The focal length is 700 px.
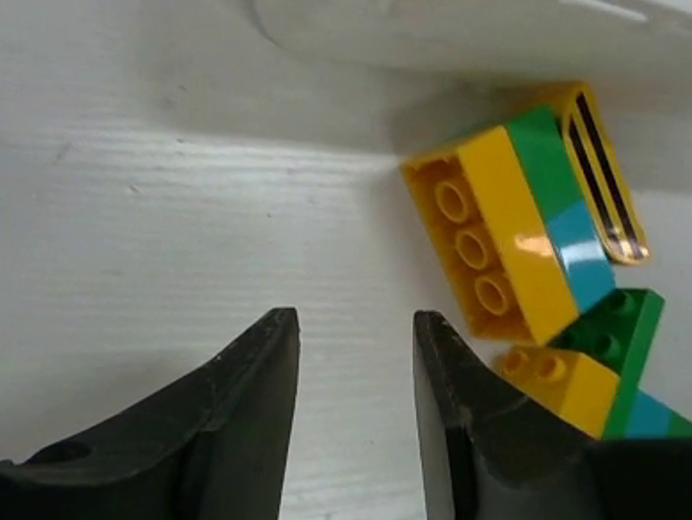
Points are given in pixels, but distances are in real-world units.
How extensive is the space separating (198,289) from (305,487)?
6.4 centimetres

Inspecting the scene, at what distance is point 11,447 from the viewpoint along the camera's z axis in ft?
0.55

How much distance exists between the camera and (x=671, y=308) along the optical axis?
0.27m

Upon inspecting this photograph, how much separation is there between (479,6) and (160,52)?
0.281 feet

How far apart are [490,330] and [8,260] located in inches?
5.49

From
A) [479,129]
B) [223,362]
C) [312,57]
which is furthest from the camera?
[479,129]

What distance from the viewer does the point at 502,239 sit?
0.642ft

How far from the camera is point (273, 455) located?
12.3 cm

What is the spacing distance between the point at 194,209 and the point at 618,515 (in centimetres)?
16.2

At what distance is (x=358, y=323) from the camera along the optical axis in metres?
0.21

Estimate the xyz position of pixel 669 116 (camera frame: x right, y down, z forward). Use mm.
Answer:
(129, -57, 268)

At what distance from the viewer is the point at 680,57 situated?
180 millimetres

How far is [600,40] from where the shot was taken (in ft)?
0.55

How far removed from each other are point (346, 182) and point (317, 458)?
8.1cm

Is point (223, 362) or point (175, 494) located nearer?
point (175, 494)

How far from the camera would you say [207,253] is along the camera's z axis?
18.9cm

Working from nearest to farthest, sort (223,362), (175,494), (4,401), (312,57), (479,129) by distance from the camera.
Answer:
(175,494), (223,362), (4,401), (312,57), (479,129)

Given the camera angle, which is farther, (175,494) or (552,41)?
(552,41)

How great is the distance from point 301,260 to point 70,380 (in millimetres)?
68

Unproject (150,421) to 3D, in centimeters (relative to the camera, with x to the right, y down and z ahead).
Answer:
(-2.4, 2.0, 8.9)

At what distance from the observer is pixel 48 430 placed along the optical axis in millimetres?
171

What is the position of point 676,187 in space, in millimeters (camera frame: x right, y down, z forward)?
(137, -30, 277)

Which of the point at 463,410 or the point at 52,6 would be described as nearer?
the point at 463,410
